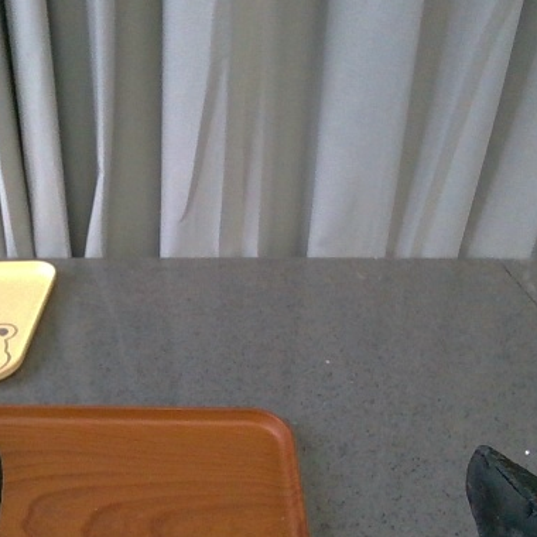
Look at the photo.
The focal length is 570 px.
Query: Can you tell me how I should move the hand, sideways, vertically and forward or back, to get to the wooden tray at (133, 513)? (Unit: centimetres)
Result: Left: 4.6 centimetres; down: 22.7 centimetres; forward: 19.4 centimetres.
